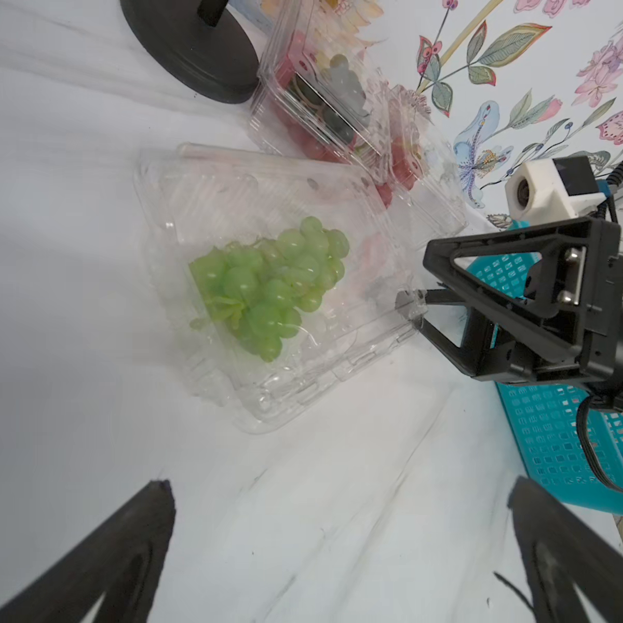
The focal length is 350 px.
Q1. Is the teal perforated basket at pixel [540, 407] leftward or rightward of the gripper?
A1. right

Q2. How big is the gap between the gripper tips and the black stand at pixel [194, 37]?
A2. ~31.9 centimetres

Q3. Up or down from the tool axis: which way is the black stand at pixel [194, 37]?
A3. up

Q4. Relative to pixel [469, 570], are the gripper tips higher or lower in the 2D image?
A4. higher

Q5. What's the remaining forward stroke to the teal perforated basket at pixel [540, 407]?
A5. ~24.4 centimetres

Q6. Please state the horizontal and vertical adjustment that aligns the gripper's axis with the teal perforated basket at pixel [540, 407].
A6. right 22.5 centimetres; down 19.2 centimetres

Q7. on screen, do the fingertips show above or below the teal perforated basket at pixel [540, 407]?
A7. below

